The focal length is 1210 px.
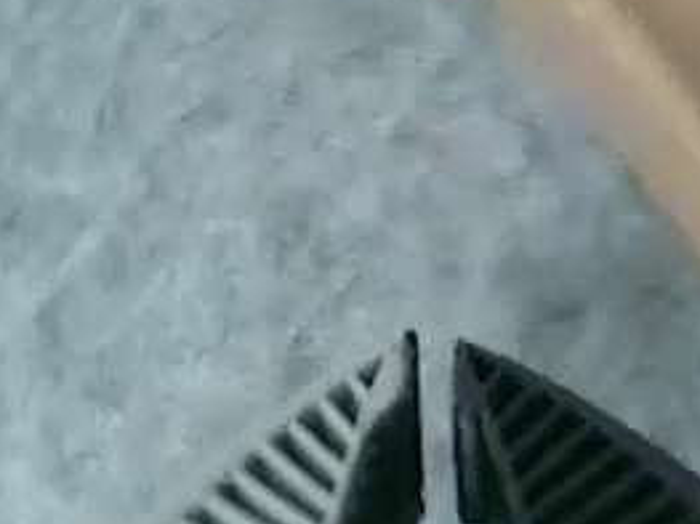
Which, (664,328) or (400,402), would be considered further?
(664,328)

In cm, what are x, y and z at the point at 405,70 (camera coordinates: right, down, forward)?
(1.2, -4.1, 25.6)

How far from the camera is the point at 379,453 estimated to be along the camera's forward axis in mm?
112

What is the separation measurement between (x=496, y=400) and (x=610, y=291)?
0.383ft

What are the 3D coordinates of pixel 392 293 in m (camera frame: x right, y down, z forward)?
(0.008, 0.006, 0.242)

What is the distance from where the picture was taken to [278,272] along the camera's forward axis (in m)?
0.25

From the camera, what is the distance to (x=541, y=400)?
0.394 ft

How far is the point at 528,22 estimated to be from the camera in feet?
0.80

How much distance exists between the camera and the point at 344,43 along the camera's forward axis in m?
0.26

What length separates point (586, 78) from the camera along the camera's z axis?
0.23m

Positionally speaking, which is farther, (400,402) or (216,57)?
(216,57)

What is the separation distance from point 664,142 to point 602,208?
3.7cm

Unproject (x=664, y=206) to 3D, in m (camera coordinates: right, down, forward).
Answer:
(0.060, -0.010, 0.228)

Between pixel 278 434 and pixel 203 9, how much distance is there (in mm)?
177

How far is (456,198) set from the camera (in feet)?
0.80

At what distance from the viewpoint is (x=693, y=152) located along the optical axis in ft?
0.62

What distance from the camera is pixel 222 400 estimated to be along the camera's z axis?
24.5 centimetres

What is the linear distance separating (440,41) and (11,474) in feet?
0.40

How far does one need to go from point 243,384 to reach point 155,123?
6.0 cm

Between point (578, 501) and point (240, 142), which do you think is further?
point (240, 142)

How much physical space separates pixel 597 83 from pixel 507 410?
11.5 centimetres
